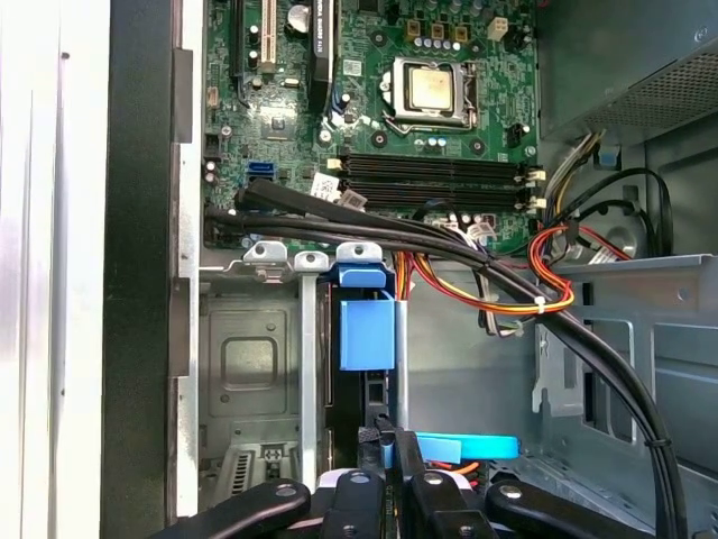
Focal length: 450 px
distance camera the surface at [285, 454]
28.8 centimeters
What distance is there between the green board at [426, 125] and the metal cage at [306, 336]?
21.7 centimeters
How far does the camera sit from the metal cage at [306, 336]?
16.3 centimeters
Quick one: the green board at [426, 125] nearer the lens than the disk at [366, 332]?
no
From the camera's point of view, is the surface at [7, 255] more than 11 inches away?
no
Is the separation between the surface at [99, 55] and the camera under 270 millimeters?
yes
